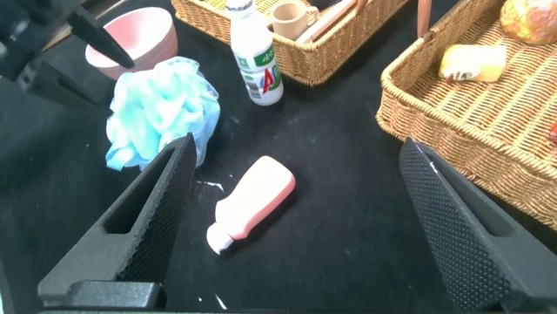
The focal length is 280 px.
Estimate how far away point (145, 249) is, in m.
0.080
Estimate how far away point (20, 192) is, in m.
0.423
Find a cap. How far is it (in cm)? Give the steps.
Location: (219, 240)
Opposite edges: (208, 229), (226, 248)
Size in pixels = √((226 − 208)² + (248 − 229)²) = 26 px
True size ≈ 2.8 cm
Distance = focal length × true size / size in pixels = 280 × 2.8 / 26 = 30.2 cm
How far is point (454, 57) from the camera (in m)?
0.339
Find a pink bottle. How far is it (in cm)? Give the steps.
Location: (267, 182)
Opposite edges: (208, 242), (283, 167)
Size in pixels = √((283 − 208)² + (242 − 167)²) = 106 px
True size ≈ 11.4 cm
Distance = focal length × true size / size in pixels = 280 × 11.4 / 106 = 30.1 cm
